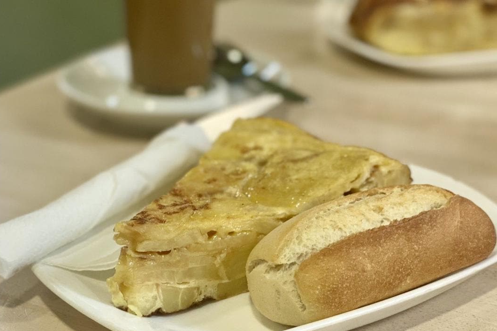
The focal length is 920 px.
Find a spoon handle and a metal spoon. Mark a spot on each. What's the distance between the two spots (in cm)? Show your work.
Spoon handle: at (281, 90), depth ≈ 60.2 cm
Metal spoon: at (249, 70), depth ≈ 63.9 cm
Difference in the image plane ≈ 2.6 cm
Depth difference = 63.9 - 60.2 = 3.7 cm
Total distance = √(difference in the image plane² + depth difference²) = √(2.6² + 3.7²) = 4.5 cm
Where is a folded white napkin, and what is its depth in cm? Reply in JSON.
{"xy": [89, 210], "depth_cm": 43.1}
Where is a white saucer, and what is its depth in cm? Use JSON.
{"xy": [136, 106], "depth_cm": 58.3}
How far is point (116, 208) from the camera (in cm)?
44.4
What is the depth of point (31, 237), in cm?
40.7
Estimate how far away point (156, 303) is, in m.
0.40
